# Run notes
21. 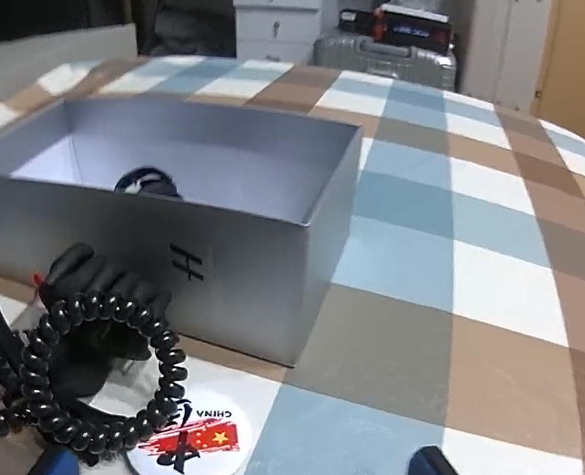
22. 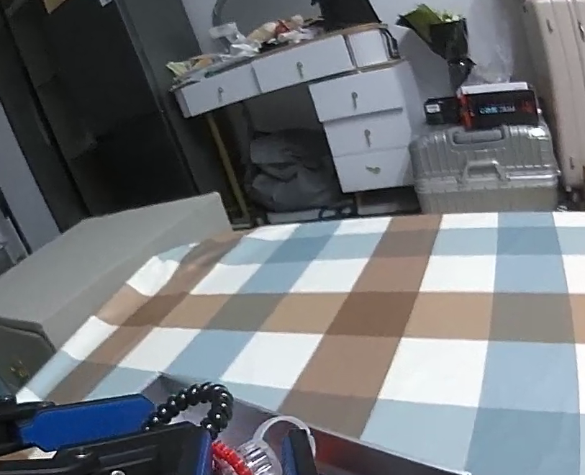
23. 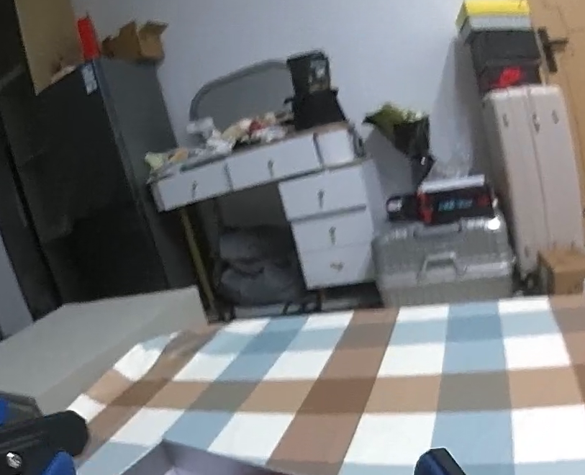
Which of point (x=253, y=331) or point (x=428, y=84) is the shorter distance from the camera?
Point (x=253, y=331) is nearer the lens.

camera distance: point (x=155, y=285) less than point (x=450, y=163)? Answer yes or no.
No.

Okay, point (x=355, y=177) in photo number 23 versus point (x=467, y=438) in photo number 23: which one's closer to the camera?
Pretty sure it's point (x=467, y=438) in photo number 23.

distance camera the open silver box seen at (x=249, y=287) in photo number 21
I'd say 146 millimeters.

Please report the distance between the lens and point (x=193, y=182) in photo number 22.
Approximately 2058 millimeters.

